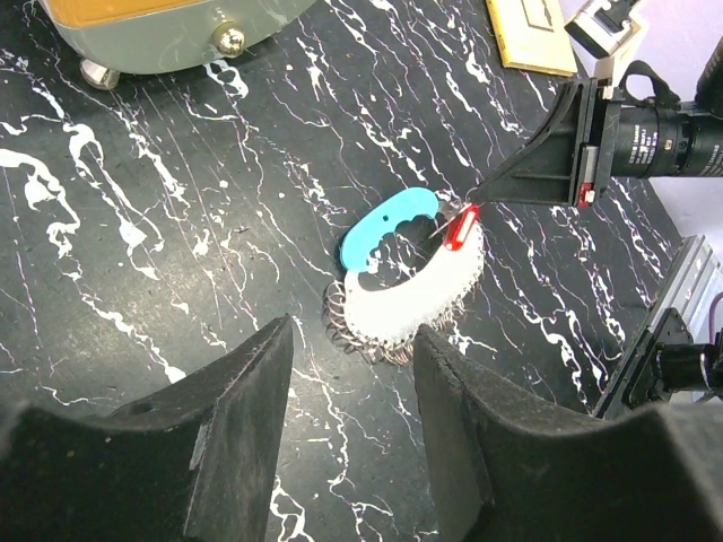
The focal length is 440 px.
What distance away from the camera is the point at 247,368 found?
9.9 cm

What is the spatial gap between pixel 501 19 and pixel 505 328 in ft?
1.29

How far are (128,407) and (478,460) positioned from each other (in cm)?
6.0

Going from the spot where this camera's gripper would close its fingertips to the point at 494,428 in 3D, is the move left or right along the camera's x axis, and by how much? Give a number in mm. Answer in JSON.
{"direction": "right", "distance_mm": 22}

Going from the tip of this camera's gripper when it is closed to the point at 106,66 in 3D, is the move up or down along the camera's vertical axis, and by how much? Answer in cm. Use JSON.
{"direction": "up", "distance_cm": 14.8}

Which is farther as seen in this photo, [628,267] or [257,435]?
[628,267]

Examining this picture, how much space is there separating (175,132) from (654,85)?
14.45 inches

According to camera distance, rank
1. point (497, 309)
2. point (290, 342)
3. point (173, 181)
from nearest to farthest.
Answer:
point (290, 342) → point (173, 181) → point (497, 309)

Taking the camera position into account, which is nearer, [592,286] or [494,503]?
[494,503]

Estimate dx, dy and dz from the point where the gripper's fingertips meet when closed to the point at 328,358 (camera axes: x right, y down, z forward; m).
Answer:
(-0.019, 0.051, 0.219)

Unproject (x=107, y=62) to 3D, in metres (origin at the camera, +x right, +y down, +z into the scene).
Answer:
(-0.150, -0.130, 0.268)

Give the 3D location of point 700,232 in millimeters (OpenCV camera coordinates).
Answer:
(592, -72, 745)

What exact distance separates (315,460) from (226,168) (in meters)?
0.24

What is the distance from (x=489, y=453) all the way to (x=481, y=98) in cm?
54.2

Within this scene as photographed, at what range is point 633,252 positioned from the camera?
0.64 metres

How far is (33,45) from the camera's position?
0.994ft

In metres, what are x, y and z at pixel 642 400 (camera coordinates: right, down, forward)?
(0.376, 0.164, 0.570)

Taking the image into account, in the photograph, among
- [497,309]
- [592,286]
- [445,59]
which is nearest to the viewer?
[497,309]

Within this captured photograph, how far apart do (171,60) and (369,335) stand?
0.862 ft

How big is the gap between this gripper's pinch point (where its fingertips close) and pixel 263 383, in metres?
0.05

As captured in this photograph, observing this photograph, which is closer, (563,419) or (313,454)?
(563,419)

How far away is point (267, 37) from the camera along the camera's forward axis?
399 millimetres

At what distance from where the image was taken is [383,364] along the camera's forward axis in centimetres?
39.4

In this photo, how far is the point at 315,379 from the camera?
360mm

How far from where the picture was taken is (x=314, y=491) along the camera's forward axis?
342 millimetres

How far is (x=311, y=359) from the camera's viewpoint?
36.1 centimetres

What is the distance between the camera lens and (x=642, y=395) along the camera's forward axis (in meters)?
0.57
